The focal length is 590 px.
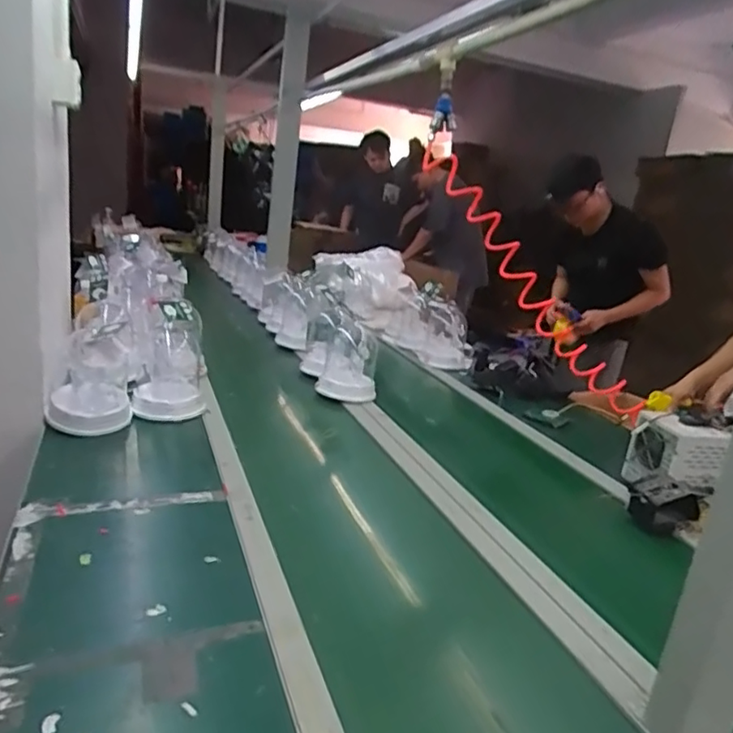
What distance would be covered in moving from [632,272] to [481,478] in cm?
95.6

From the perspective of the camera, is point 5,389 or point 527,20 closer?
point 527,20

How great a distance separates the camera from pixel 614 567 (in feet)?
3.56

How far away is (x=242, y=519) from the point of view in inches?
35.01

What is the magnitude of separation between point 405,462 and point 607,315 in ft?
3.94

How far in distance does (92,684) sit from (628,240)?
205.1cm

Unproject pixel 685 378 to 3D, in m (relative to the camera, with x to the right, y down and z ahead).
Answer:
(0.778, 0.029, 1.449)

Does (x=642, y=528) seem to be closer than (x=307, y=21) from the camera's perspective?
Yes

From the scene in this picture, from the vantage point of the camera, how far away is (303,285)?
2007 millimetres

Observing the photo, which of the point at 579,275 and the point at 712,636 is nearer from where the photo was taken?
the point at 712,636

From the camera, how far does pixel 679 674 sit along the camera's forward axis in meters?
0.57

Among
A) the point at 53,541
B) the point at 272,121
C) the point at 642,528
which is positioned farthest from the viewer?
the point at 272,121

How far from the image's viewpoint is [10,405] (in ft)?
3.75

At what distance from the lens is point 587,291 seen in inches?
89.01

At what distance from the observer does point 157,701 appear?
58.0 cm

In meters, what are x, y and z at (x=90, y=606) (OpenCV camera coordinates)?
(-0.322, 0.280, 0.692)

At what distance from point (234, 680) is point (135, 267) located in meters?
1.72

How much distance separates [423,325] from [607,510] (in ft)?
3.51

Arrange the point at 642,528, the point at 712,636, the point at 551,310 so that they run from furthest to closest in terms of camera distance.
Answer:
the point at 551,310 → the point at 642,528 → the point at 712,636

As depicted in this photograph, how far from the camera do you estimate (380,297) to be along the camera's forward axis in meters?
2.55

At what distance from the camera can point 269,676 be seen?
620 mm

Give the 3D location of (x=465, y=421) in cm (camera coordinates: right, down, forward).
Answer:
(30.6, 16.9, 183.0)

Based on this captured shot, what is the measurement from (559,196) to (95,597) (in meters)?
1.86
